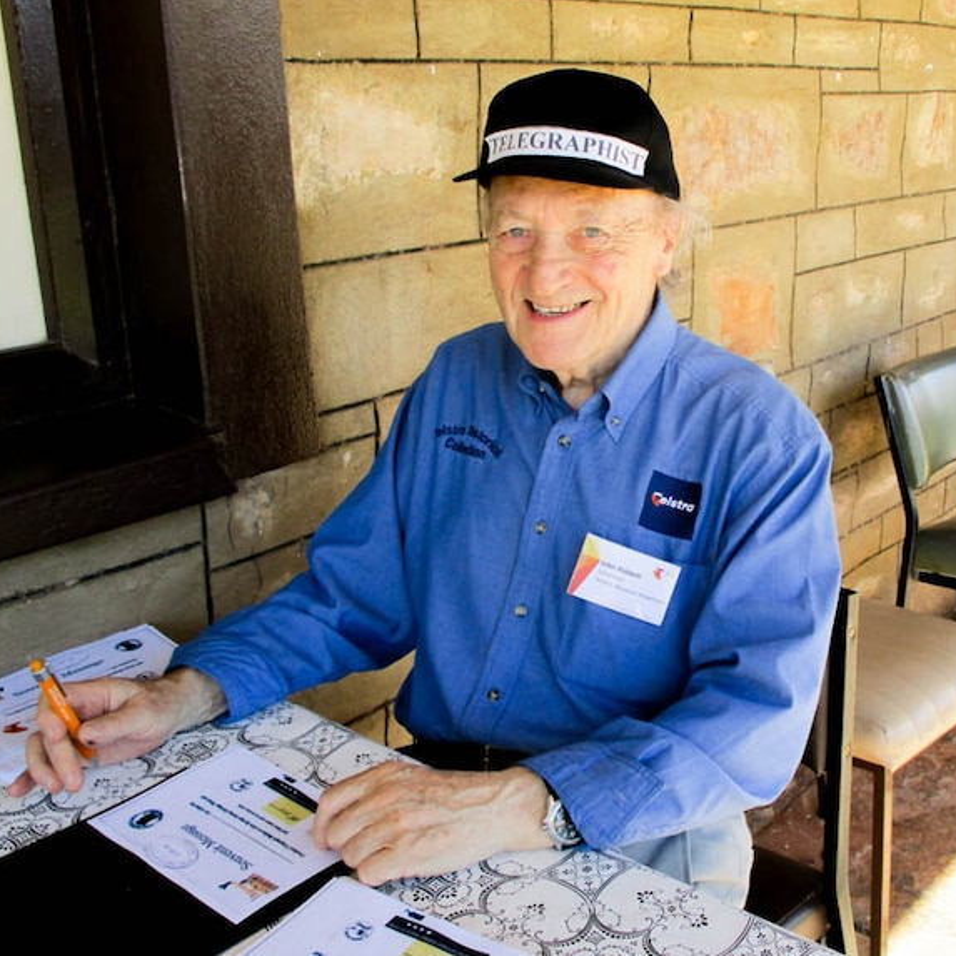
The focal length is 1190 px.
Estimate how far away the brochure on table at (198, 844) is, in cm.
115.4
